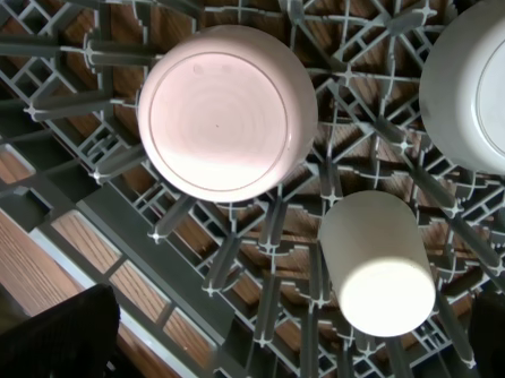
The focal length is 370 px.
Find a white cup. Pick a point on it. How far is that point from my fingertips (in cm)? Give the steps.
Where the fingertips would meet: pixel (291, 305), depth ≈ 9.5 cm
White cup: pixel (374, 249), depth ≈ 21.6 cm
Forward = object depth - fingertip depth = 21.6 - 9.5 = 12.1 cm
Right of the fingertips ≈ 4.7 cm
Down from the fingertips ≈ 1.0 cm
Straight-line distance = sqrt(forward^2 + right^2 + down^2) = sqrt(12.1^2 + 4.7^2 + 1.0^2) = 13.0 cm
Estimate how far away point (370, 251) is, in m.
0.217
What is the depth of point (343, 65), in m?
0.278
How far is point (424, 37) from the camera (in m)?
0.267
